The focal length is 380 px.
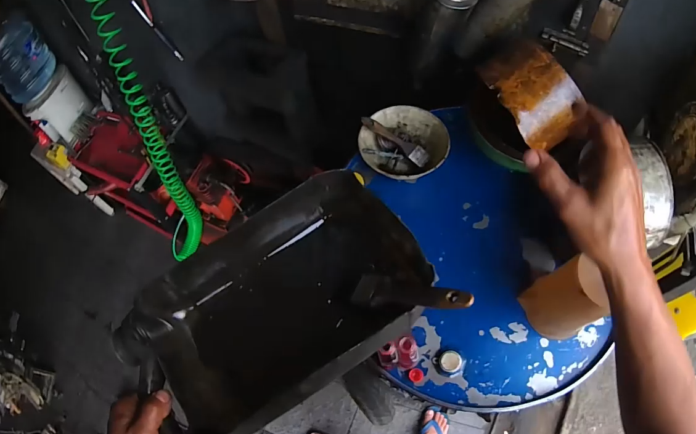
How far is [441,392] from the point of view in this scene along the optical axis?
0.51m

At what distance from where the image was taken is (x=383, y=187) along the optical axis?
2.220ft

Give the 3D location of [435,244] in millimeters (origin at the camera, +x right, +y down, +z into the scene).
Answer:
(147, 46, 628)

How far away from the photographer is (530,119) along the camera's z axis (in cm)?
46.5

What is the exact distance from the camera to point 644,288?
0.765 feet

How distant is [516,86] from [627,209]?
283 mm

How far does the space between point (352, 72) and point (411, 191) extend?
0.33 metres

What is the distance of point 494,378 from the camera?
51.4 cm

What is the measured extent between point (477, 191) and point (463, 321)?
24.2 centimetres

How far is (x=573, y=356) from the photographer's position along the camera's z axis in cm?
50.8

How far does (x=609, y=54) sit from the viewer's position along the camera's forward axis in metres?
0.51

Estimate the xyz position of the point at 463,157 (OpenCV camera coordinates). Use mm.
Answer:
(221, -115, 702)

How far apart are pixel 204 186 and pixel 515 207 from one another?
0.88m

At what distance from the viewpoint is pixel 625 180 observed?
24.1 centimetres

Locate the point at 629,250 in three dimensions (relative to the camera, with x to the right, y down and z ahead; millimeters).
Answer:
(219, 27, 238)

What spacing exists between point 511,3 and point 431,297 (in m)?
0.43

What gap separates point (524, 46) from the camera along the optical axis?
0.46 meters
